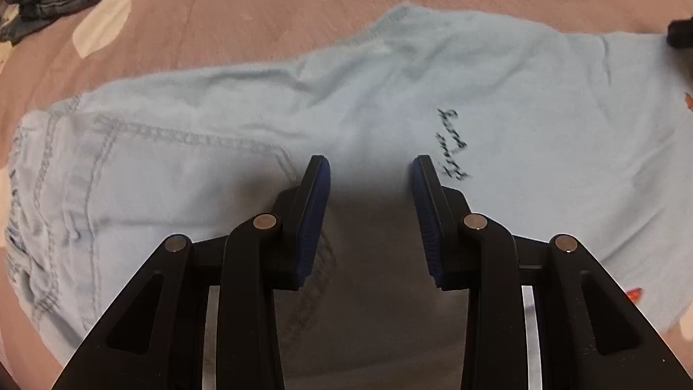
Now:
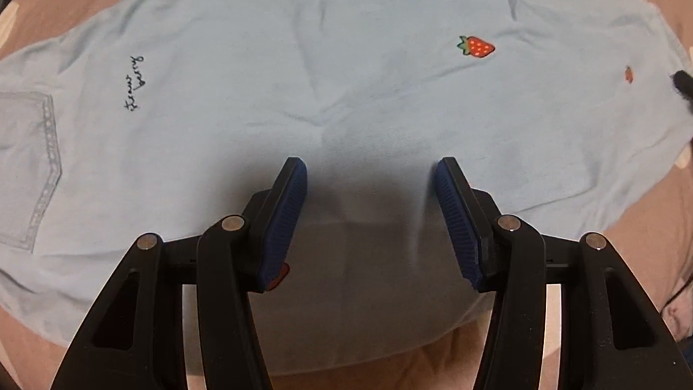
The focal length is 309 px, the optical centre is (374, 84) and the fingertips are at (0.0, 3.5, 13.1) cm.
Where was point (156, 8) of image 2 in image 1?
[466, 51]
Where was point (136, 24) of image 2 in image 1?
[441, 68]
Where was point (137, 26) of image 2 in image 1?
[442, 71]
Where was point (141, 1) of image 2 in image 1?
[447, 41]
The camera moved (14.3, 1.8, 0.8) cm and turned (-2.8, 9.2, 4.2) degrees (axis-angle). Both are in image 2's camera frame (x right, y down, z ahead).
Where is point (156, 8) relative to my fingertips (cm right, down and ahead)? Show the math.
In image 1: (466, 51)
Lens distortion: too large to triangulate
Depth ~ 14.5 cm
Right of the camera ~ -12.9 cm
Down from the camera ~ -4.5 cm
Offset = (right, down, depth) - fingertips = (-12.9, -4.5, 14.5) - (0.0, 3.5, 13.1) = (-12.9, -8.0, 1.4) cm
Between the fingers? no
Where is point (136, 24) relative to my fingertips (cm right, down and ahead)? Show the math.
In image 1: (441, 68)
Lens distortion: too large to triangulate
Depth ~ 14.1 cm
Right of the camera ~ -14.2 cm
Down from the camera ~ -3.6 cm
Offset = (right, down, depth) - fingertips = (-14.2, -3.6, 14.1) - (0.0, 3.5, 13.1) = (-14.2, -7.1, 1.0) cm
Between the fingers? no
